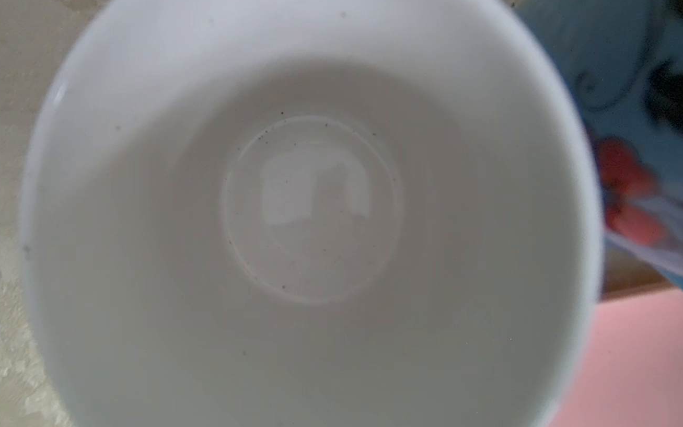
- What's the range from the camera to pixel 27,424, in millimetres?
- 131 mm
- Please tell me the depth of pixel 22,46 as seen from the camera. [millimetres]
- 116 mm
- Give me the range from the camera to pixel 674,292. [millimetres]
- 171 mm
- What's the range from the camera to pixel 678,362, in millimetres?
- 175 mm
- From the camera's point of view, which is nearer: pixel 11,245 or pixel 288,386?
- pixel 288,386
